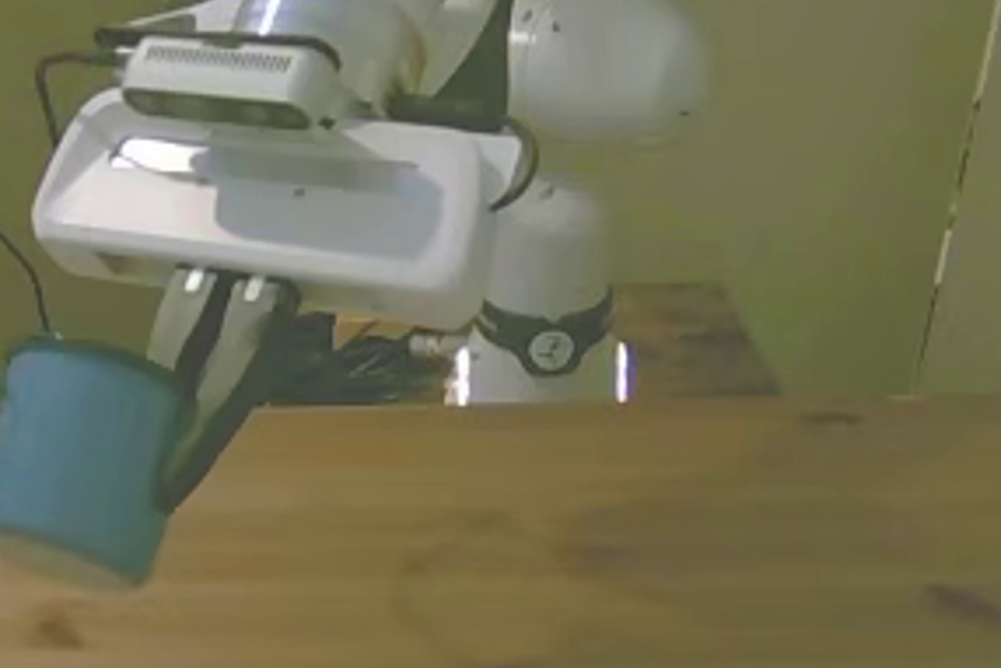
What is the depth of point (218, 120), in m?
0.579
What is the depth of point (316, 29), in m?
0.551
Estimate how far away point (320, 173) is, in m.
0.556
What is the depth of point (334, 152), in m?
0.555
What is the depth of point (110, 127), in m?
0.593
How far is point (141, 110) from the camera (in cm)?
58.6
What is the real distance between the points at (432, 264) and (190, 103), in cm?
13.5
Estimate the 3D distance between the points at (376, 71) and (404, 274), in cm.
9.6
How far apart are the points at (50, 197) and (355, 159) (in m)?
0.135
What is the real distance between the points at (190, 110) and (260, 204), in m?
0.057
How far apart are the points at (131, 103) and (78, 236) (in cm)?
6.2
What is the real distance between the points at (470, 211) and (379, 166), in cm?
4.7
